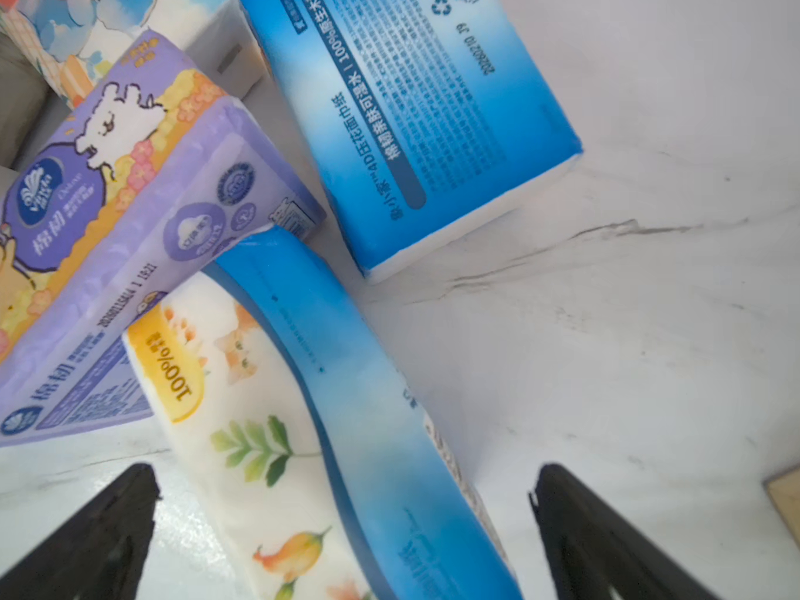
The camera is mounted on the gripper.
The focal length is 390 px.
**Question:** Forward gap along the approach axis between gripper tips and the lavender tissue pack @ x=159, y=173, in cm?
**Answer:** About 5.5 cm

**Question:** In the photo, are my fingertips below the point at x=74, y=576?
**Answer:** No

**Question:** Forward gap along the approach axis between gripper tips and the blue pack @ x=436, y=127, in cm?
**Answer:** About 8.6 cm

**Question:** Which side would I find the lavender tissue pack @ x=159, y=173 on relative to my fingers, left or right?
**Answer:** Left

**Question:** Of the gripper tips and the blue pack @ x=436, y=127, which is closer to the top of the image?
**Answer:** The blue pack @ x=436, y=127

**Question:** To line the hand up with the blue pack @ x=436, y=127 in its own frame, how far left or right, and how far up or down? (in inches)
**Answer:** Right 1.3 in, then up 2.6 in

